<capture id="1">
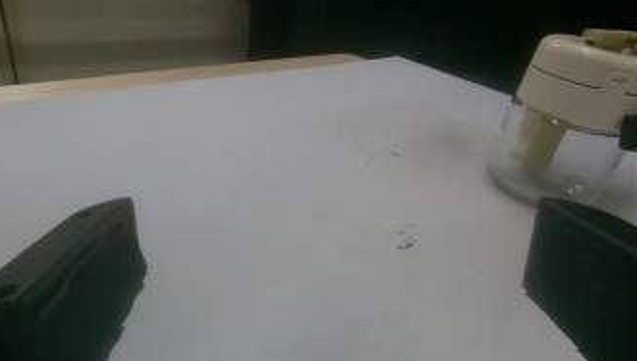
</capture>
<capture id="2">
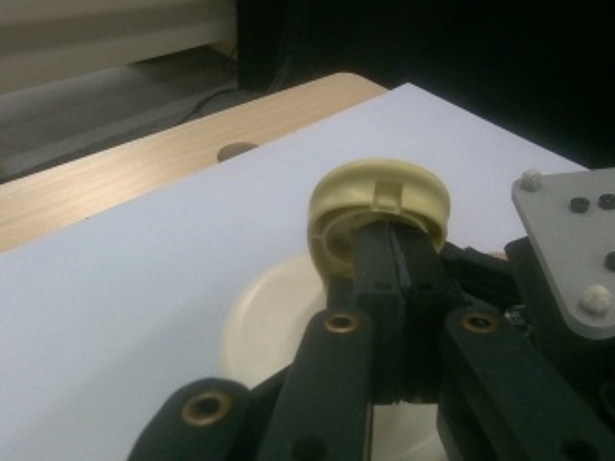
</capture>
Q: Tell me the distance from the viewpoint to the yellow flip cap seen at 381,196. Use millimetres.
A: 99 mm
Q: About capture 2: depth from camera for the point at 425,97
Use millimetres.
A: 497 mm
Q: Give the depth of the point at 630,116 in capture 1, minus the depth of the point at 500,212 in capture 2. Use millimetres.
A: -71 mm
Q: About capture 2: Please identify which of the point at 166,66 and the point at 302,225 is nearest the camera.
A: the point at 302,225
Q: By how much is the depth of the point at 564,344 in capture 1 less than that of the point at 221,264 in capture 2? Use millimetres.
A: 80 mm
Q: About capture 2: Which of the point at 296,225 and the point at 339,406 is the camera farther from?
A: the point at 296,225
